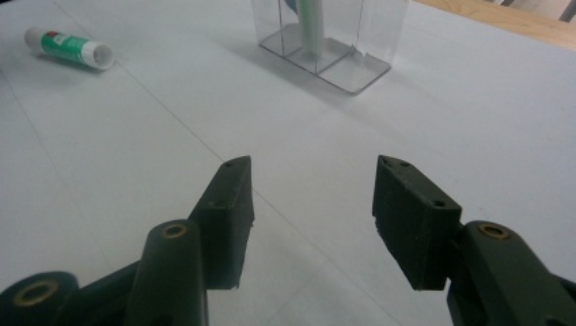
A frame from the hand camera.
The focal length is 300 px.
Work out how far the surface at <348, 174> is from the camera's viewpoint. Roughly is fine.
The depth is 0.20 m.
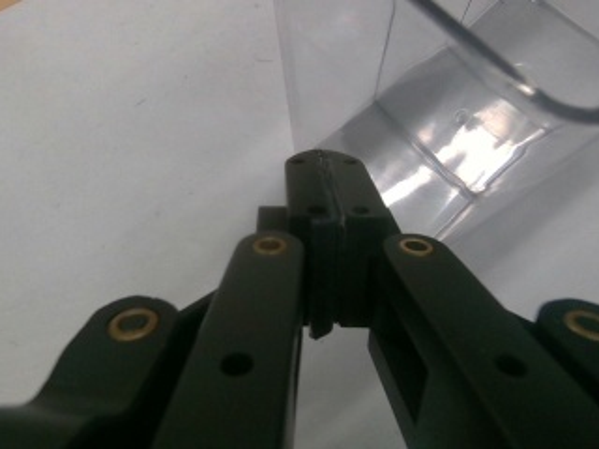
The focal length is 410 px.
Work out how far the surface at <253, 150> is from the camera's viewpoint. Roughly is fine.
The depth is 0.15 m.
